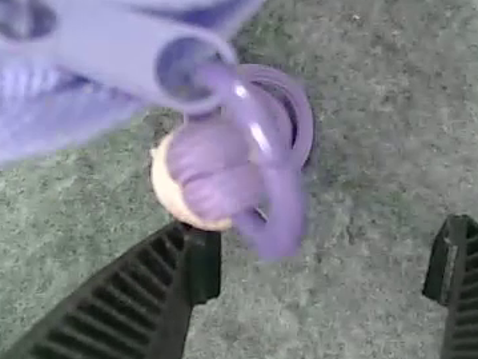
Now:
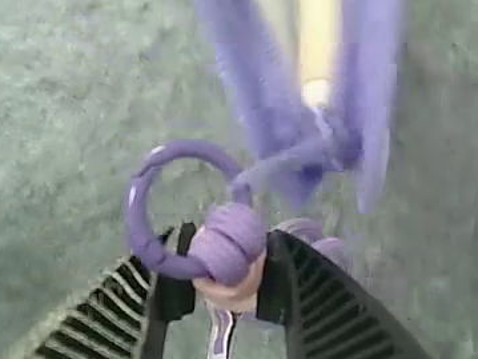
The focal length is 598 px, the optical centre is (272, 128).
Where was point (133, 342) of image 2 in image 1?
on the gripper
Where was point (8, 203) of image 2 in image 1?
out of view
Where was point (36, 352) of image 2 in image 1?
on the gripper
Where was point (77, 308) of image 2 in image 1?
on the gripper
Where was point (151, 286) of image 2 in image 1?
on the gripper
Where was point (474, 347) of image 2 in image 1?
out of view
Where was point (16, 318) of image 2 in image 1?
out of view
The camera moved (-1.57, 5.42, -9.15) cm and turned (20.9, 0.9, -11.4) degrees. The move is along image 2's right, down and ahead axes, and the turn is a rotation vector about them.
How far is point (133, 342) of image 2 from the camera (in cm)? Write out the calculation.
In image 1: it moves with the camera, so can't triangulate
Depth by eye: about 9.5 cm
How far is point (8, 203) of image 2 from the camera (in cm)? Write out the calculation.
In image 1: out of view, so can't triangulate
Depth by eye: about 27.0 cm
